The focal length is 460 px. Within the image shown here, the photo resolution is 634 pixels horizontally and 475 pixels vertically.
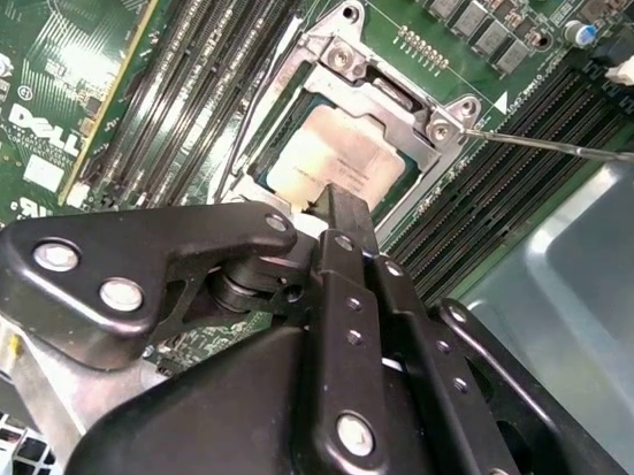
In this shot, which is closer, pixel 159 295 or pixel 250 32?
pixel 159 295

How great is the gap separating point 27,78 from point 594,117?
0.210m

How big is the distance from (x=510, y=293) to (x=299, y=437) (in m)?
0.161

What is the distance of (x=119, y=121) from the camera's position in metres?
0.161

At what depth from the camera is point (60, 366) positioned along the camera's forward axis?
2.61 inches

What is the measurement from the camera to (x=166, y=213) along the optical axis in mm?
94

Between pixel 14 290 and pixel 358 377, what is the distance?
53 millimetres

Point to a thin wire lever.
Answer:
(560, 145)

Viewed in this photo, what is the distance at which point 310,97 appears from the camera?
6.46 inches

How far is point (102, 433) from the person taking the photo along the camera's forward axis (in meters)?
0.053

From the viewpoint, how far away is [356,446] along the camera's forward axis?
61mm

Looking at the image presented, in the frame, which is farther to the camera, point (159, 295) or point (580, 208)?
point (580, 208)

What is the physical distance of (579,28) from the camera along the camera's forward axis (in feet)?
0.507

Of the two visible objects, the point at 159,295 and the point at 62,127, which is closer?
the point at 159,295

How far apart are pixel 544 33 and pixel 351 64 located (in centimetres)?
6.9

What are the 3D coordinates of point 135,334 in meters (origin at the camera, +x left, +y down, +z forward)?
(0.027, 0.014, 0.066)

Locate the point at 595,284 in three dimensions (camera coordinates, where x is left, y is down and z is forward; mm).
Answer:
(-103, 18, 171)

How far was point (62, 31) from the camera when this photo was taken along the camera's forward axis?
15.3 cm
